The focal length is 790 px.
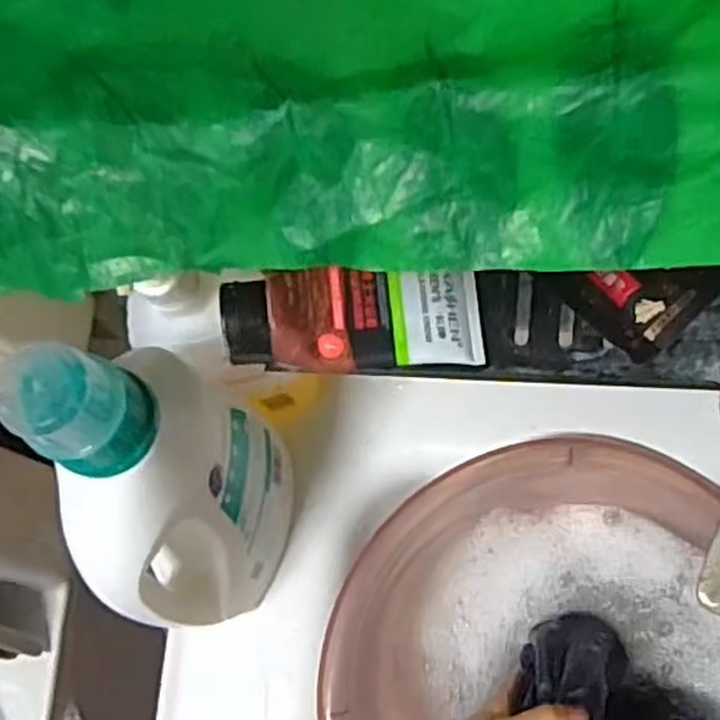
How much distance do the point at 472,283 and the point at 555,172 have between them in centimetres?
28.3

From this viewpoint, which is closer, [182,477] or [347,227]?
[347,227]

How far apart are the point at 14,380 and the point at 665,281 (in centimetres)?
31.1

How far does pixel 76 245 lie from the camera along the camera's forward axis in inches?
7.73

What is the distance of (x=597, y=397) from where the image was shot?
591 millimetres

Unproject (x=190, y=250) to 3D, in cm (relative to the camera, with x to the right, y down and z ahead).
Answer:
(-3.5, -2.1, 19.3)

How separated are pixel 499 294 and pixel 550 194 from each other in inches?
10.97

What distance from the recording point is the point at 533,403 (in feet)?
1.946

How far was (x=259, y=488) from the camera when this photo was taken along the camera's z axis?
518 millimetres

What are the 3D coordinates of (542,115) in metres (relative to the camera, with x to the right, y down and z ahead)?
(0.036, -0.045, 0.160)

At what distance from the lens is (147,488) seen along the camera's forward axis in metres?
0.410

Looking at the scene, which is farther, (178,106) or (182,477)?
(182,477)

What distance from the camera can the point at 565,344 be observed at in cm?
42.3

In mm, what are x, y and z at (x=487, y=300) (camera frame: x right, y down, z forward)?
(72, -30, 442)

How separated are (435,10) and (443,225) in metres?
0.043

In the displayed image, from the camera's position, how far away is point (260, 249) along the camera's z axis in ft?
0.622

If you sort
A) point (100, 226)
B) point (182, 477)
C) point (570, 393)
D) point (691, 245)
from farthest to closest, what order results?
point (570, 393)
point (182, 477)
point (100, 226)
point (691, 245)

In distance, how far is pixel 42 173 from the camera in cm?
19.1

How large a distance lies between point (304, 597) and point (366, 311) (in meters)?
0.229

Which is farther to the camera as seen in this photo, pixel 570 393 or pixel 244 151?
pixel 570 393

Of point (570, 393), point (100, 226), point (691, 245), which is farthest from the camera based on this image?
point (570, 393)

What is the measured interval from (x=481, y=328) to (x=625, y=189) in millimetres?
273

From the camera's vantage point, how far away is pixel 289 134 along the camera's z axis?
176 millimetres
